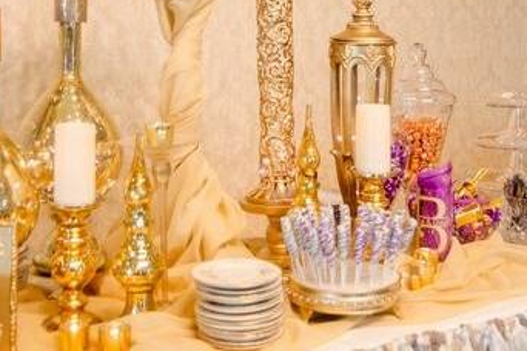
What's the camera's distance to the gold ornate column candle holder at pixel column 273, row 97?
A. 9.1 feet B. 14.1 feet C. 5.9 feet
C
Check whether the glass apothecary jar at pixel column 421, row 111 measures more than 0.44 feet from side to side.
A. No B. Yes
A
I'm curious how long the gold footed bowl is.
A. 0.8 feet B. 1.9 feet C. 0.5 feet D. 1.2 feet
C
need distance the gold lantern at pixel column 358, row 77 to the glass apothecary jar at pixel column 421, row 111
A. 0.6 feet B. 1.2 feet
A
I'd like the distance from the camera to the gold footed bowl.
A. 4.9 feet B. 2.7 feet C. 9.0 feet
A
